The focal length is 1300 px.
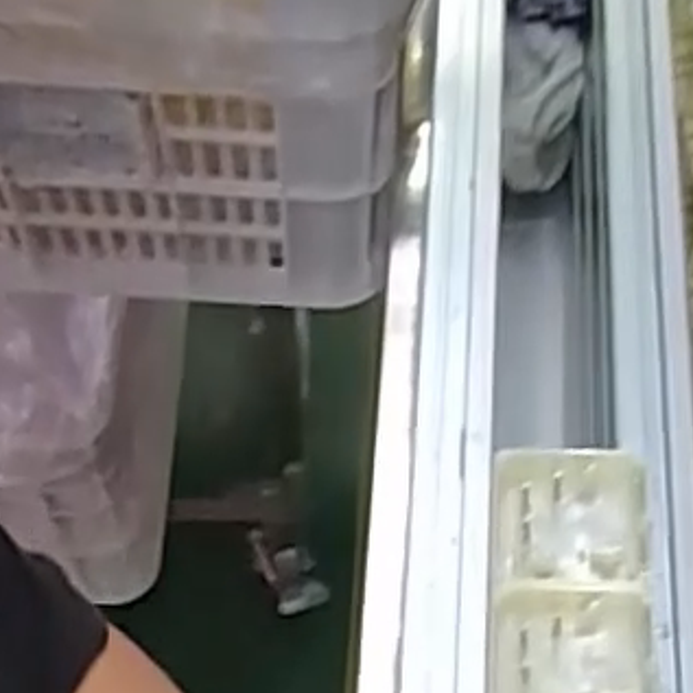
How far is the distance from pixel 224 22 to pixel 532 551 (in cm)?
34.6

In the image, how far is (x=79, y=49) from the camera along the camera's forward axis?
0.676m

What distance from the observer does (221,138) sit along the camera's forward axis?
29.68 inches

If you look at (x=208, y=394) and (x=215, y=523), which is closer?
(x=215, y=523)

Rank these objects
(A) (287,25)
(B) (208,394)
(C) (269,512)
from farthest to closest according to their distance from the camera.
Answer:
(B) (208,394), (C) (269,512), (A) (287,25)

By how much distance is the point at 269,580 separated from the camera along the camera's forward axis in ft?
4.535

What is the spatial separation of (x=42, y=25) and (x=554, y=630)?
41.1 cm

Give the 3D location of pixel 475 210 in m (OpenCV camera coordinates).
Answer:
(0.053, -0.055, 0.540)

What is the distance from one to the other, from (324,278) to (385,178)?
100mm

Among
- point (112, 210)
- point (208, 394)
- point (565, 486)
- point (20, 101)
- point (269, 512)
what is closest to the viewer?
point (565, 486)

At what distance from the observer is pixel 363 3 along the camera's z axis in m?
0.657

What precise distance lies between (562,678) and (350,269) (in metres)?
0.458

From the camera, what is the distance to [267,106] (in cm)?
71.0

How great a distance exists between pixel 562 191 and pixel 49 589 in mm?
398

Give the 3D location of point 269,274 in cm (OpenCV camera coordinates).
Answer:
(-5.0, -4.6, 85.8)

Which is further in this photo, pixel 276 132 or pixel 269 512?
pixel 269 512

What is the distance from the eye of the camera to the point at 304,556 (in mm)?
1360

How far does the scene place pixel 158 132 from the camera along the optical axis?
29.45 inches

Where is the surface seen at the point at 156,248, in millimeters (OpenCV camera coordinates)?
(-122, -62, 851)

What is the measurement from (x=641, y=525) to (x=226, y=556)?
1007mm

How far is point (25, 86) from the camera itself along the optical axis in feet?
2.362

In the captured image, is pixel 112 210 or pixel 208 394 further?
pixel 208 394

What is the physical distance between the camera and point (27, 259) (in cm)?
86.4
